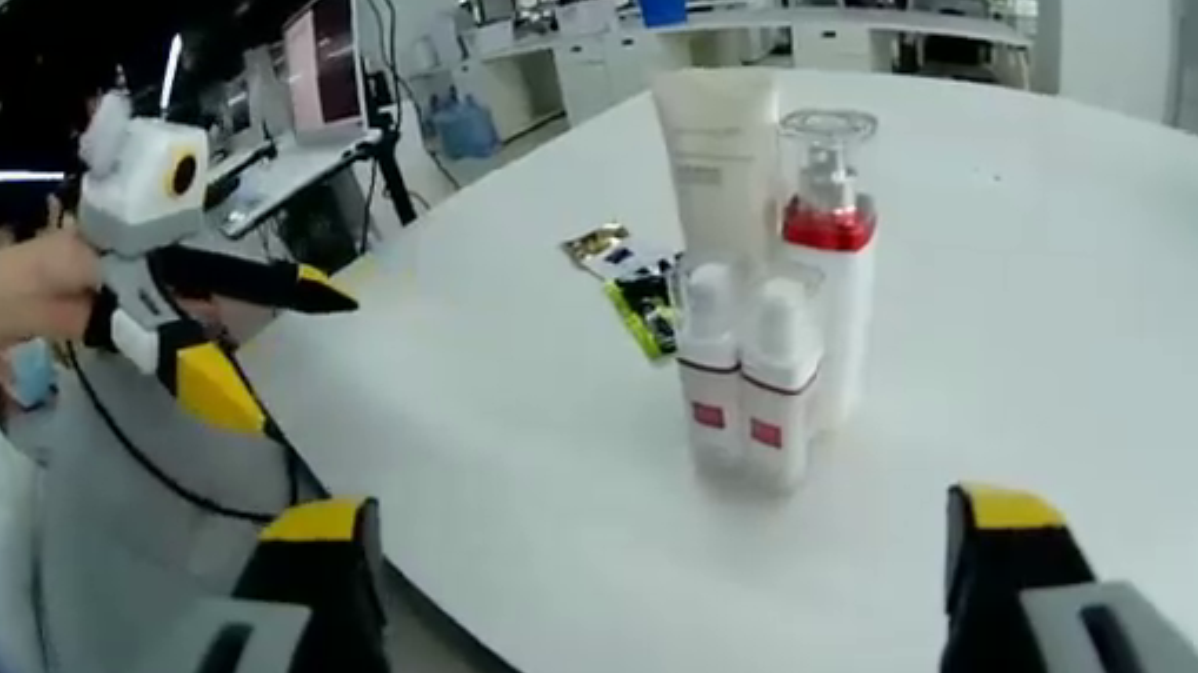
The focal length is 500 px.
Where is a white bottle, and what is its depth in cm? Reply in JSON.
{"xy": [777, 354], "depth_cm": 17.7}
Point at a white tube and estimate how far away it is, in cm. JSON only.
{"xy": [716, 111], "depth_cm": 19.7}
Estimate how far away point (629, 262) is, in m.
0.437
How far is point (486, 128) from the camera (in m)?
3.356
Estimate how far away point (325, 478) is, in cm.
26.3
